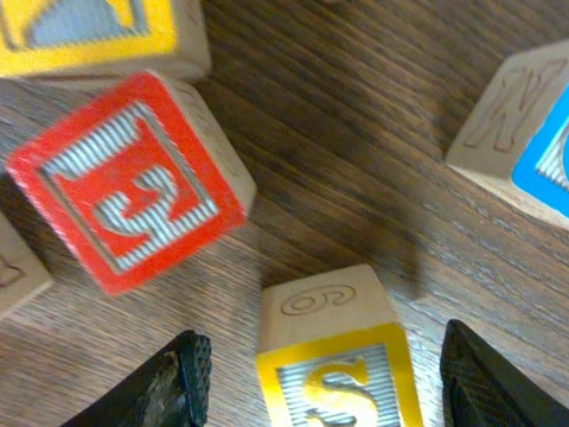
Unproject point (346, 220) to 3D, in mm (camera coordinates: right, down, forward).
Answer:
(17, 2, 102)

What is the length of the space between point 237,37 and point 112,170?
0.046 m

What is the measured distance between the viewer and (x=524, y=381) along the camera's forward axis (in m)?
0.062

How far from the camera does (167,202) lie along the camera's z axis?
6.9cm

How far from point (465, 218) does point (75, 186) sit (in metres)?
0.092

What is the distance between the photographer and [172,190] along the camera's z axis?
69mm

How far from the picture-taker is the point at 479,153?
81 millimetres

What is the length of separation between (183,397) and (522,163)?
0.083m

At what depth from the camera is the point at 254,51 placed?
0.304ft

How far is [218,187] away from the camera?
6.9cm

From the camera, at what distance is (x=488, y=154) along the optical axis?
0.251ft

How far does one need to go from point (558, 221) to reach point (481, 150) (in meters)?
0.022

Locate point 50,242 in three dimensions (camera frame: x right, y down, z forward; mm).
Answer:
(-60, 8, 103)

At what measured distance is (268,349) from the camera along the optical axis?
7.6 centimetres

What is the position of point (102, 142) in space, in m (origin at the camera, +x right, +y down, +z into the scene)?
(-0.031, -0.012, 0.067)

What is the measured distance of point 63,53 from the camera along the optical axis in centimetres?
6.4

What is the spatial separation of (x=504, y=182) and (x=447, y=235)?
3.4 centimetres

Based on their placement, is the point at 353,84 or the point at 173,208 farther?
the point at 353,84

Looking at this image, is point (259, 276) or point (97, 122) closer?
point (97, 122)

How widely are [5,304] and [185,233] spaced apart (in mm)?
51
